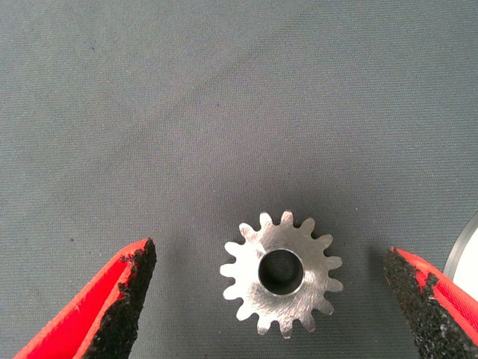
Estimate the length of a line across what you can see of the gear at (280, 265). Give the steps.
Physical size: about 4.3 cm
Edges: (279, 224), (283, 337)
Size in the image = sqrt((283 - 279)^2 + (337 - 224)^2) = 113 px
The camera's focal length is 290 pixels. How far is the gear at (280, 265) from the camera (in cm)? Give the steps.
Depth = focal length * physical size / size in the image = 290 * 4.3 / 113 = 11.0 cm
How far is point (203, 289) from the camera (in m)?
0.12
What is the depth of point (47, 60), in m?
0.14
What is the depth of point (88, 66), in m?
0.14
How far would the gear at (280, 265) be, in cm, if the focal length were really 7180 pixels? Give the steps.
Depth = focal length * physical size / size in the image = 7180 * 4.3 / 113 = 273.2 cm
